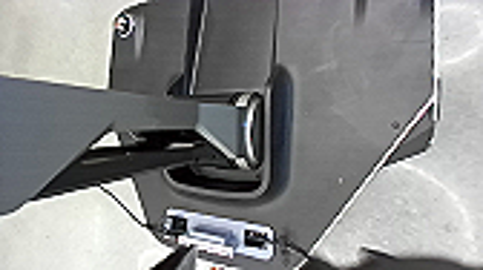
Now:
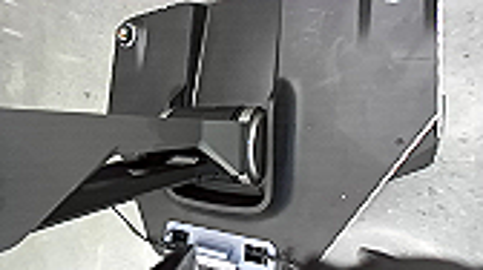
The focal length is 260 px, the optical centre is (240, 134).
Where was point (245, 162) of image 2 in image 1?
[242, 146]
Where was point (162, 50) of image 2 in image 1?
[159, 39]
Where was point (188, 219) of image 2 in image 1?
[186, 206]
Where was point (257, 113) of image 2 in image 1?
[254, 98]
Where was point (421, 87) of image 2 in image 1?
[417, 70]
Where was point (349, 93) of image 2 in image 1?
[346, 77]
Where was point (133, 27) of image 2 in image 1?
[131, 16]
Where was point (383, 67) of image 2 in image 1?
[380, 51]
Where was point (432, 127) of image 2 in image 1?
[429, 108]
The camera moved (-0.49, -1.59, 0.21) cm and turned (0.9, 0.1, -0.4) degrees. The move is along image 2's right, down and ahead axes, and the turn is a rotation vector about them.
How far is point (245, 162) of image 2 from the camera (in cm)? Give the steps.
Same point in image 1: (242, 146)
Lens distortion: small
Corrected for the turn = (242, 146) rotated by (-0.9, -0.1, 0.4) degrees = (241, 150)
Parallax in y = 150 - 162 = -12 px
Pixels from centre = 150 - 134 = 16 px
Depth = (focal length × move down - pixels from centre × move ahead) / parallax = (260 × (-1.59) - 16 × 0.21) / (-12) = (-413.4 - 3.36) / (-12) = -416.76 / (-12) = 34.7 cm
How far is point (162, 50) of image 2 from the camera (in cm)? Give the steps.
Same point in image 1: (159, 39)
Lens distortion: small
Corrected for the turn = (159, 39) rotated by (-0.9, -0.1, 0.4) degrees = (160, 43)
Parallax in y = 43 - 50 = -7 px, too small to triangulate
Depth ≈ 56.7 cm
